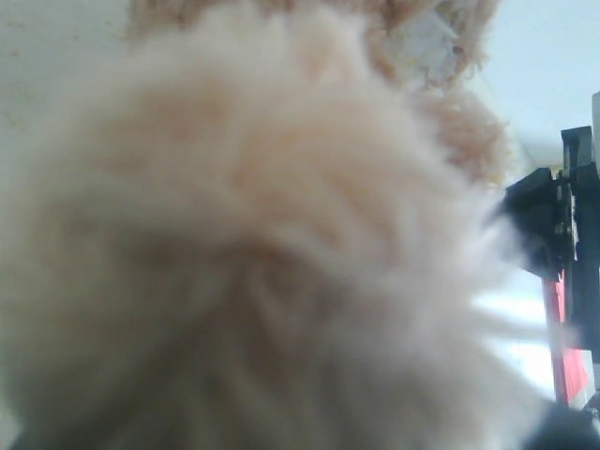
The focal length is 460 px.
Which is further into the scene, the spot at (540, 44) or the spot at (538, 93)? Tell me briefly.
Answer:
the spot at (538, 93)
What's the distance to the spot at (531, 59) from the camera position? Tell me briefly.
Answer:
Looks like 809 mm.
Give me the depth of the spot at (572, 18). Tell me briefly.
Answer:
707 mm or so.
Along the viewing direction, how far away is the spot at (522, 79)? Tell me briefly.
Answer:
Somewhere near 867 mm.
Looking at this photo, what's the depth of the spot at (508, 93)? Tell me briefly.
Answer:
About 915 mm.
What distance separates the spot at (508, 93) from the spot at (540, 44)? Tell me briefly.
Answer:
Straight line: 153 mm.
I want to know how far the spot at (531, 59) is from the spot at (522, 79). Tell me briefly.
Answer:
Roughly 62 mm.
